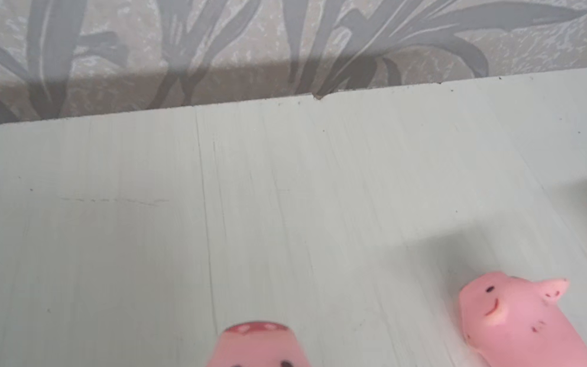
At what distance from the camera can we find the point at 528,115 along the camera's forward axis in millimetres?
239

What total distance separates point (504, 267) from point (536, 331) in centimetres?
4.4

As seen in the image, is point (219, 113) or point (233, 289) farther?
point (219, 113)

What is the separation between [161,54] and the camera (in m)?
0.401

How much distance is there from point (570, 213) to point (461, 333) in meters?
0.088

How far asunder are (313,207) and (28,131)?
0.503 feet

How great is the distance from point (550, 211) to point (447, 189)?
0.049m

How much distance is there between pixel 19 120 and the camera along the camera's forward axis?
0.409 meters

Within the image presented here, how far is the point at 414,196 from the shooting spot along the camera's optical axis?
7.86 inches

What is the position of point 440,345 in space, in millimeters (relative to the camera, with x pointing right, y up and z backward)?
(57, -60, -159)

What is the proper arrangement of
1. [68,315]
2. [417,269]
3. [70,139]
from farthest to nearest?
[70,139] → [417,269] → [68,315]

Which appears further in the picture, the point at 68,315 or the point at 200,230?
the point at 200,230

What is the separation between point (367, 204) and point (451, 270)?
0.045 meters

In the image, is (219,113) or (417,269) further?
(219,113)

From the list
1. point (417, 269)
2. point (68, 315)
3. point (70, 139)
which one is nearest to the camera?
point (68, 315)

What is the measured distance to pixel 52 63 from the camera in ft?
1.231

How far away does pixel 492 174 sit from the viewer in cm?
21.2

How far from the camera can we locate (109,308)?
0.505ft

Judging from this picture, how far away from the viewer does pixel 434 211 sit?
0.196 meters

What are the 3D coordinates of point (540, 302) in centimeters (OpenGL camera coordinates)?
(8.6, -3.9, -14.4)

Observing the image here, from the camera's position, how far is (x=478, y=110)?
0.239 m

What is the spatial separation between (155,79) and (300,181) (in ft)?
0.944

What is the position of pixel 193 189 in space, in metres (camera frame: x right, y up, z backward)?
(-0.049, -0.003, -0.190)
